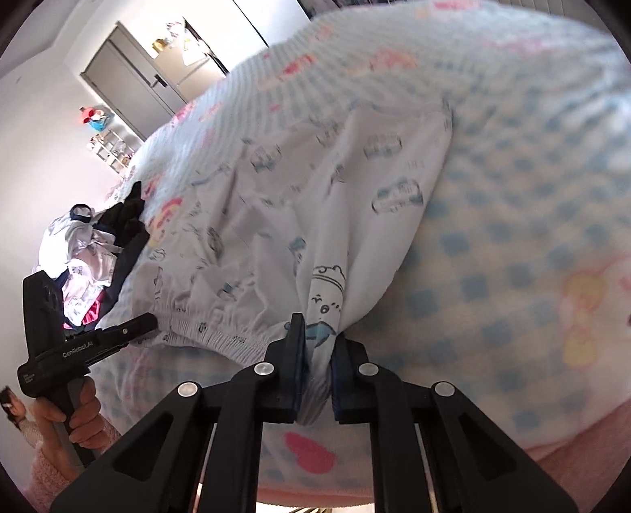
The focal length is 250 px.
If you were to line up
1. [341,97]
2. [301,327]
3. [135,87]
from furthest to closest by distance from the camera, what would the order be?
[135,87], [341,97], [301,327]

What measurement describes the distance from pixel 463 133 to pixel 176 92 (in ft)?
9.556

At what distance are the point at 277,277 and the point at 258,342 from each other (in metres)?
0.048

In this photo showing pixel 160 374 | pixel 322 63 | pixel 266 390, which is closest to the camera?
pixel 266 390

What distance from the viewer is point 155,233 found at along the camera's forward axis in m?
0.417

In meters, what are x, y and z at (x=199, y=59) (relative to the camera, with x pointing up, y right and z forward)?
(1.648, -0.961, 1.427)

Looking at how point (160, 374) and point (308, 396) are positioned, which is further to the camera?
point (160, 374)

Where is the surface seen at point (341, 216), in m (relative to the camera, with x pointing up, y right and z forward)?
(0.028, 0.018, 0.169)

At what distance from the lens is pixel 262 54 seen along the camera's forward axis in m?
0.771

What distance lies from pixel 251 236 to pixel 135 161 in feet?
4.923

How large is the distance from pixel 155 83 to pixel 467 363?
10.331 ft

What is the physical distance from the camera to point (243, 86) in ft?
2.382

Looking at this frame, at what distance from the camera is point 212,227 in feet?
0.886

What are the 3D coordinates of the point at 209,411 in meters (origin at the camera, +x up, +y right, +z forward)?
(-0.048, -0.033, 0.061)

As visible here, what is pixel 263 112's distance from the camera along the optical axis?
1.624 feet

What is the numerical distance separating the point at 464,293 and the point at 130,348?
1.255ft

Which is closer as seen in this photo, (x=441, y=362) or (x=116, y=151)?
(x=441, y=362)

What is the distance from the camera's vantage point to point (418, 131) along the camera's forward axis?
0.213 m

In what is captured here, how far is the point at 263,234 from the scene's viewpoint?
0.704 feet

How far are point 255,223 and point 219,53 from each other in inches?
82.55

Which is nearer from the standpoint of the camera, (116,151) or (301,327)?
(301,327)

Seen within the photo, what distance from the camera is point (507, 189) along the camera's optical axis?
134 mm

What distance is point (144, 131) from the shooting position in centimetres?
226.7
